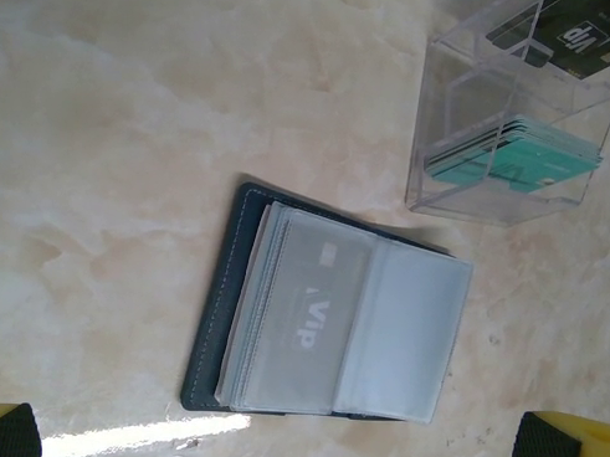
(1) So how far away from us is the silvery-grey credit card seen at (312, 318) in this picture, in centimetres? A rough figure will do. Reply in plain English.
Solution: 24 cm.
(2) Roughly how far is point (564, 44) from the silvery-grey credit card seen at (312, 318) in the actual scene, in centimetres? A rough figure will do. Reply in plain English.
Solution: Just about 20 cm.
(3) Tell which is farther away: point (358, 317) or point (37, 338). Reply in plain English.
Solution: The farther one is point (358, 317).
